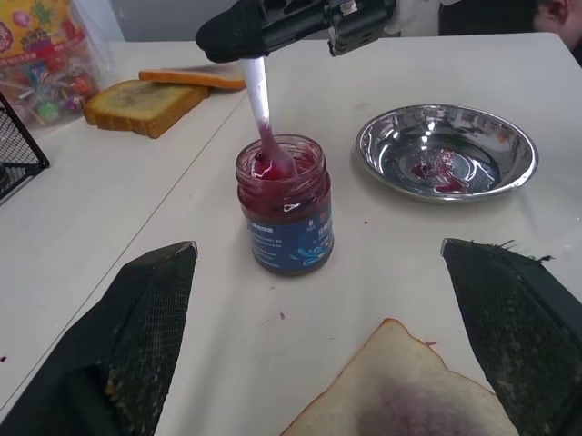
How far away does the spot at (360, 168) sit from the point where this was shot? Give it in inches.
12.7
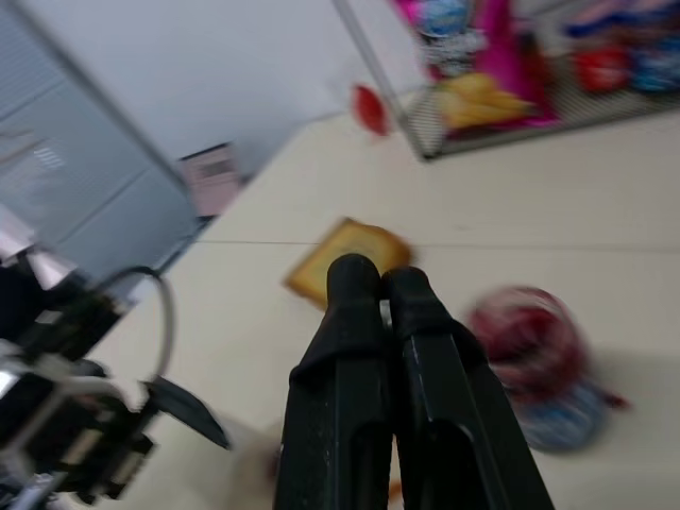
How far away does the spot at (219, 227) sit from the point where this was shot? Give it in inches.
31.4
